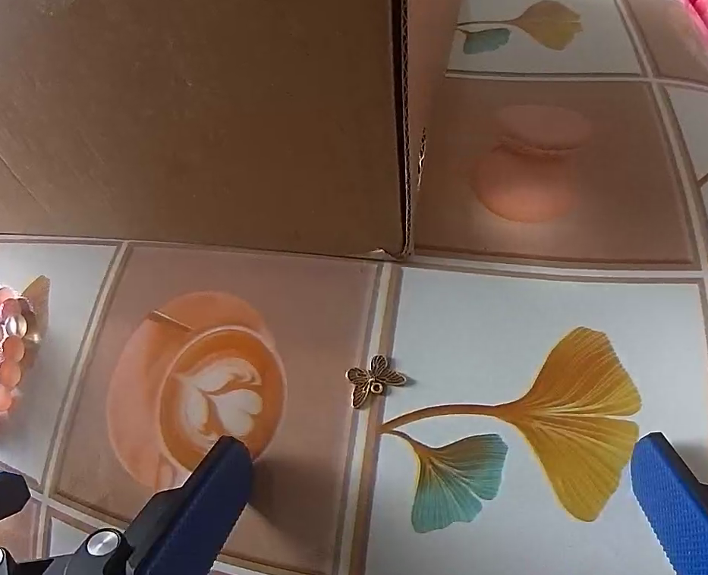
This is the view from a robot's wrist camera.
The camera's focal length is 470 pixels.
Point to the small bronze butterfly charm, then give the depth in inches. (376, 379), 4.8 inches
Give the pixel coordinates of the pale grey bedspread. I don't see the pale grey bedspread anywhere in the frame.
